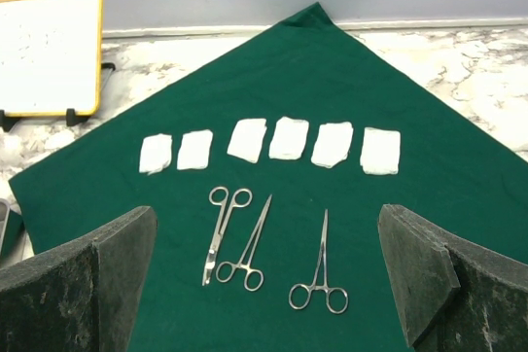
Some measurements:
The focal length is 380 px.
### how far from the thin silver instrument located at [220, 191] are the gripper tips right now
My estimate: 392 mm.

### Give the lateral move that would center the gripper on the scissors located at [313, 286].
Estimate: 42 mm right.

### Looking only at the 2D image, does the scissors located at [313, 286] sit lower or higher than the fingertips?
The scissors located at [313, 286] is lower in the 2D image.

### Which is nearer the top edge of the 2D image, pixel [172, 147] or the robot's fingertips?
Pixel [172, 147] is nearer the top of the 2D image than the robot's fingertips.

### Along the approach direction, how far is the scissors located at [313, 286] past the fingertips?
About 90 mm along the axis.

